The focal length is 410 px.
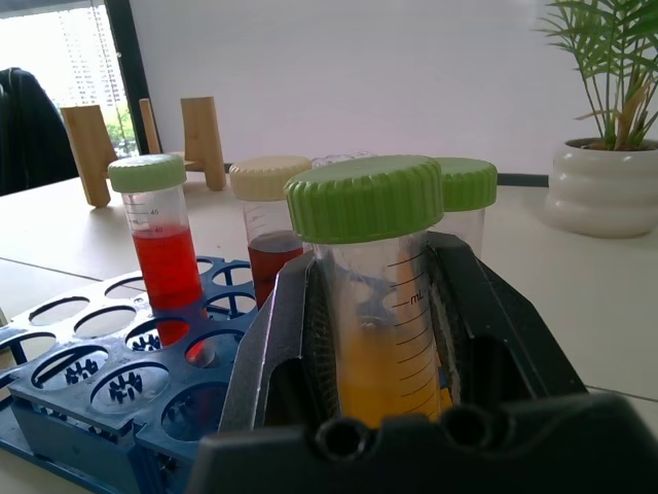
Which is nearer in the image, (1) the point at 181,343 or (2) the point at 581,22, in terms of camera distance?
(1) the point at 181,343

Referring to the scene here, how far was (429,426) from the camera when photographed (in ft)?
0.186

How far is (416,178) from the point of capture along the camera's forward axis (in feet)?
0.255

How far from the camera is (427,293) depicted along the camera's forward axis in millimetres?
93

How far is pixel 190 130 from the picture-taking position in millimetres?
589

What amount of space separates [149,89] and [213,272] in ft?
2.608

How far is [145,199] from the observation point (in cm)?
19.6

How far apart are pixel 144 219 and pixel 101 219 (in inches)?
15.10

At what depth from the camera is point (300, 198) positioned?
0.082 meters

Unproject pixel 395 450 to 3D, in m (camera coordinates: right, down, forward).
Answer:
(0.009, 0.027, 0.054)

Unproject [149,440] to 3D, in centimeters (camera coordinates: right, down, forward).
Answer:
(-5.9, 6.5, 13.6)

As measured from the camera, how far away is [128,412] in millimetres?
148

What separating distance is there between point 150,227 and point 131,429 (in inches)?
3.83

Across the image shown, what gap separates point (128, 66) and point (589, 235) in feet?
3.036

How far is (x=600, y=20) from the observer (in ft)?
0.978

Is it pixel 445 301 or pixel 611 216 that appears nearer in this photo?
pixel 445 301

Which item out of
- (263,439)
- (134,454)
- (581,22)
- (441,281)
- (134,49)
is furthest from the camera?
(134,49)
